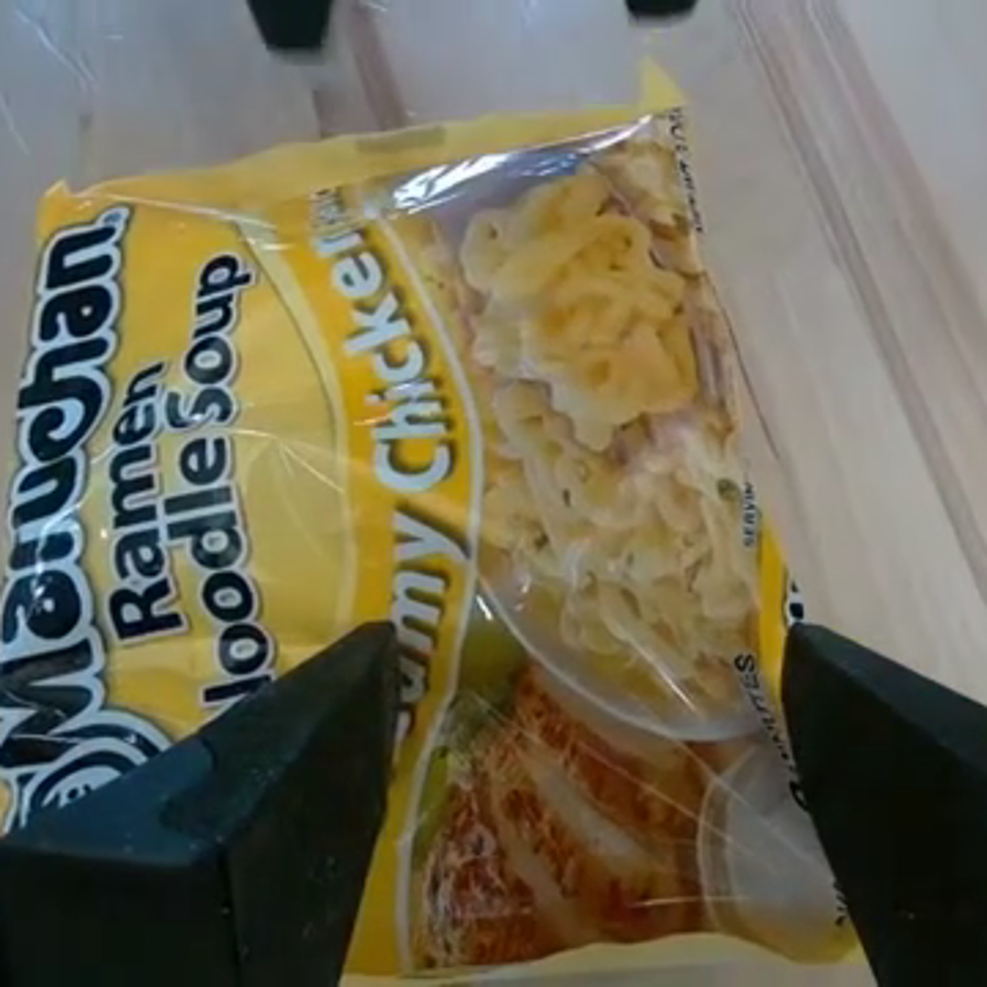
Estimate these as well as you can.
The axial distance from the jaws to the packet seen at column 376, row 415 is 1.6 centimetres.
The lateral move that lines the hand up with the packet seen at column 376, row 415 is 2.7 centimetres to the left.
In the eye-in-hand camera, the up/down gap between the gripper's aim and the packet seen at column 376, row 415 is 2.7 centimetres up.
